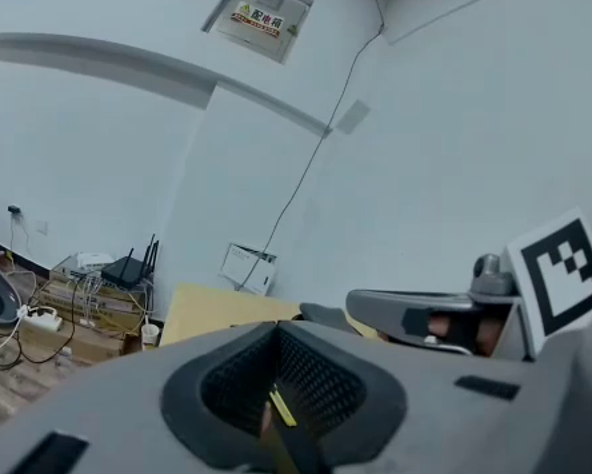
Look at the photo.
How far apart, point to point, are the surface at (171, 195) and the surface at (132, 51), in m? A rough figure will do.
0.81
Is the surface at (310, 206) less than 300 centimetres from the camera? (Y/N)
Y
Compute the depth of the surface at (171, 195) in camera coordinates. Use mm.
906
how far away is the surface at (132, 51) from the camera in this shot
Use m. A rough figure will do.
0.56
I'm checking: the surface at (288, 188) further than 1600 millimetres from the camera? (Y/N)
N
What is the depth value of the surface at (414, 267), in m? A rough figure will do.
0.60
